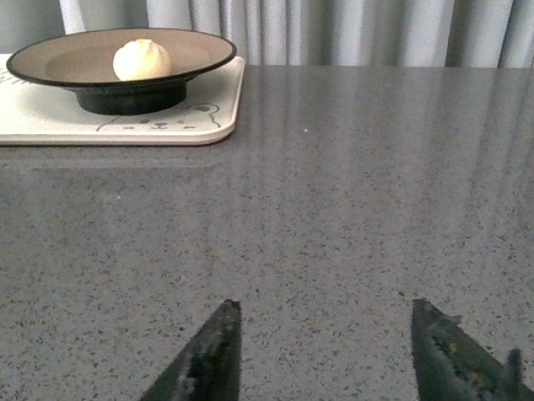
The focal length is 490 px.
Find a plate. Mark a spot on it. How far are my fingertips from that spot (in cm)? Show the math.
Where the fingertips would meet: at (314, 313), depth ≈ 10.0 cm
Plate: at (73, 62), depth ≈ 52.8 cm
Ahead = object depth - fingertip depth = 52.8 - 10.0 = 42.8 cm
Right of the fingertips ≈ -22.9 cm
Down from the fingertips ≈ -17.6 cm
Straight-line distance = √(ahead² + right² + down²) = √(42.8² + (-22.9)² + (-17.6)²) = 51.6 cm
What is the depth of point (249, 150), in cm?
42.1
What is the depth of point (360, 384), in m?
0.208
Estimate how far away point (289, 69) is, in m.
0.653
